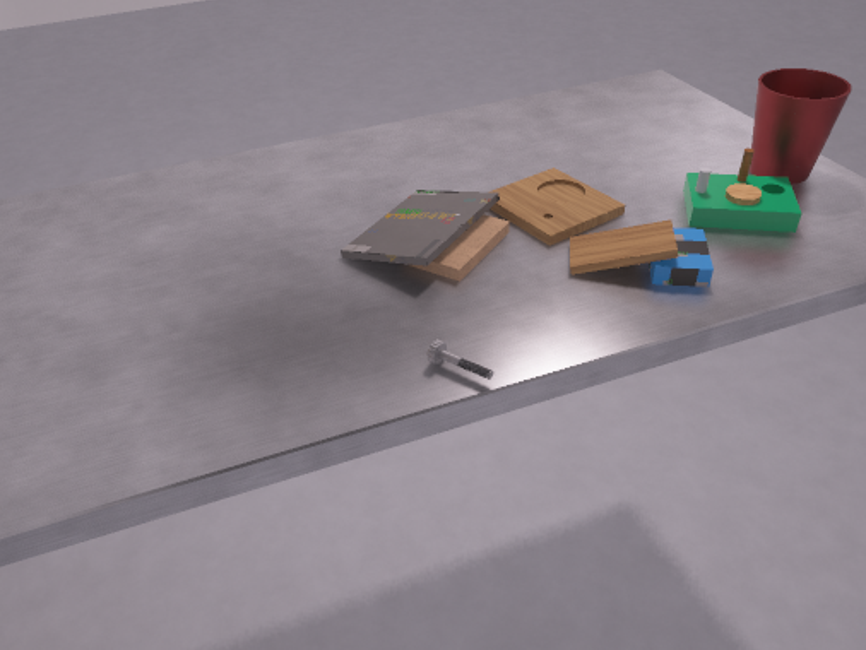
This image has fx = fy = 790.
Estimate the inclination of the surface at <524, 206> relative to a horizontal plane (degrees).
0
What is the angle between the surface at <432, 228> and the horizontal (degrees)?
12
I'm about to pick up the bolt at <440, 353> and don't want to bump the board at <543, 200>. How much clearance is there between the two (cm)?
19.7
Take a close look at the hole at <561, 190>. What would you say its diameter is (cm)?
5.1
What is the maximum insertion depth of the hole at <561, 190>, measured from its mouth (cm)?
0.5
